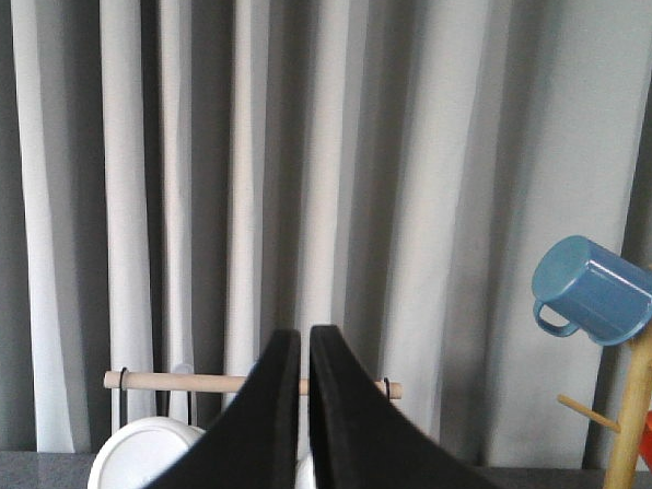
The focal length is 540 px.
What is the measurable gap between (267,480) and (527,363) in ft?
1.991

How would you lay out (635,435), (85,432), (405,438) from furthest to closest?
(85,432)
(635,435)
(405,438)

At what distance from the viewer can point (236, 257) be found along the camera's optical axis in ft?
1.775

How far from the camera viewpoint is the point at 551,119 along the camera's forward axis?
1.795ft

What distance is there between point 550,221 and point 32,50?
531mm

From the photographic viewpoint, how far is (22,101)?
488mm

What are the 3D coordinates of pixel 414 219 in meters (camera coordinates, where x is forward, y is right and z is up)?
(0.537, 0.088, 0.025)

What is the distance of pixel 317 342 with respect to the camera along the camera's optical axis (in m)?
0.104

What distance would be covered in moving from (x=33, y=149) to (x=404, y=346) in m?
0.413

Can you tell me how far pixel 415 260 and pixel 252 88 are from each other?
0.233 metres

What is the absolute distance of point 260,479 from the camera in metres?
0.065

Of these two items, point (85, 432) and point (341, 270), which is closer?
point (341, 270)

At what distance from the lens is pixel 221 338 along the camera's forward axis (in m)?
0.615

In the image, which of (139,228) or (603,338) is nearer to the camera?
(603,338)

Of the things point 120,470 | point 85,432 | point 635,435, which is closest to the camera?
point 120,470

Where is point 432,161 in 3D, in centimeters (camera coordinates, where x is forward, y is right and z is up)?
(51.6, 10.3, 8.0)

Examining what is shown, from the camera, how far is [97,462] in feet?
1.288

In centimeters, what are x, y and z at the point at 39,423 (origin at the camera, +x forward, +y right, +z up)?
(58.6, -30.9, -19.3)

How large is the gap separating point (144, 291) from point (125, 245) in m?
0.055

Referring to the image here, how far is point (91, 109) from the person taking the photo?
52.8 cm

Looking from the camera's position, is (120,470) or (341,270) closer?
(120,470)

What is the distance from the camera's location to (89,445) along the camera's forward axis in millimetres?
611
